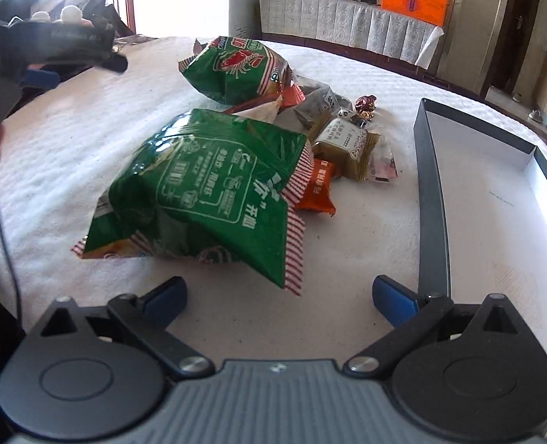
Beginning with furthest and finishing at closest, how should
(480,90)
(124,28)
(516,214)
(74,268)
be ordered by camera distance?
(480,90) > (124,28) > (516,214) > (74,268)

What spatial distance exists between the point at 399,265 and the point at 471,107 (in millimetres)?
413

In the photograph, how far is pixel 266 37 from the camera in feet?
5.82

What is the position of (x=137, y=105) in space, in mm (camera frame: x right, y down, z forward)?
(-174, -147, 316)

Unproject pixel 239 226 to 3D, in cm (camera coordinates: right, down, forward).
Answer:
(-1.4, 0.2, 11.9)

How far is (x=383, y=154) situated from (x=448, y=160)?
0.09 m

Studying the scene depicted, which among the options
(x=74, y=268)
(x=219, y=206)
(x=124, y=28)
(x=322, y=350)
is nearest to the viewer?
(x=219, y=206)

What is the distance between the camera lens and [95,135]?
0.882 feet

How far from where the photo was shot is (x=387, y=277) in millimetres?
129

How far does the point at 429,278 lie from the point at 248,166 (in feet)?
0.40

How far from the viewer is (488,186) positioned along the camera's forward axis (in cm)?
23.8

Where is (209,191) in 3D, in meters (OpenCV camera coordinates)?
(-0.028, -0.013, 0.122)

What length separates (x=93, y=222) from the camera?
0.14m

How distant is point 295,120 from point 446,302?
248 mm

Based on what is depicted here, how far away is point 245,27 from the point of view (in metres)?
1.74

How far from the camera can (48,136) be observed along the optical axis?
0.891 feet

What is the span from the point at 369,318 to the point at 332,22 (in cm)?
193.7

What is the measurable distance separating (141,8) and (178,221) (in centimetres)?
252.4

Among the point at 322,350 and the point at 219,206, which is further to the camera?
the point at 322,350

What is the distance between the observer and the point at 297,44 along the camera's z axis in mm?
1733

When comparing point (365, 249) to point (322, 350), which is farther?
point (365, 249)

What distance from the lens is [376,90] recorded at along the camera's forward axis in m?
0.38

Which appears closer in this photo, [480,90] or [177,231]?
[177,231]
